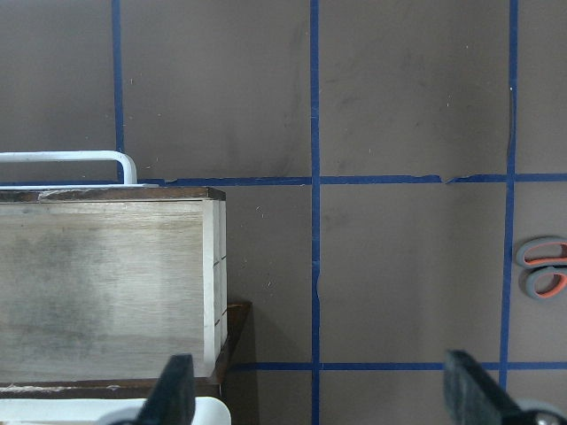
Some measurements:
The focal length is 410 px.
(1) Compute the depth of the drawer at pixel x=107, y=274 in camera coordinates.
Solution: Roughly 40.0 cm
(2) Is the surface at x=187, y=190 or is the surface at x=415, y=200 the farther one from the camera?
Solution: The surface at x=415, y=200
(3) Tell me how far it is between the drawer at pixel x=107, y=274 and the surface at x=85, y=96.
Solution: Roughly 24.8 cm
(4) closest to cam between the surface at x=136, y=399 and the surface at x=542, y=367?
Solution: The surface at x=136, y=399
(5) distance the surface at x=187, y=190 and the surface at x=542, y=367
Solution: Roughly 49.7 cm
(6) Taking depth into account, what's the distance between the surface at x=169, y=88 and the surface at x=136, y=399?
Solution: Roughly 35.7 cm
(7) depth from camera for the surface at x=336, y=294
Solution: Roughly 52.2 cm
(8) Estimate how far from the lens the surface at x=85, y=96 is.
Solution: Roughly 51.3 cm
